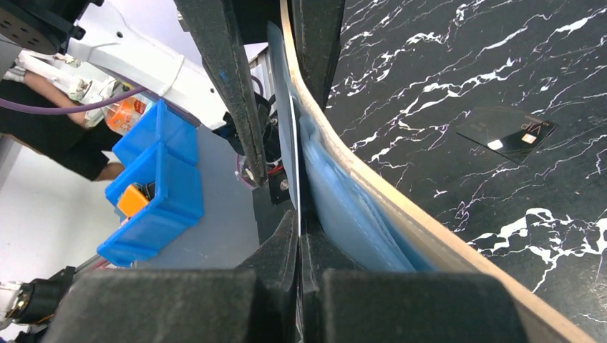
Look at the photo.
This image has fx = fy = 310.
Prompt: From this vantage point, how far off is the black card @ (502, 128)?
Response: 35.5 centimetres

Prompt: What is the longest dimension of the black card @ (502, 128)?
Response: 8.3 centimetres

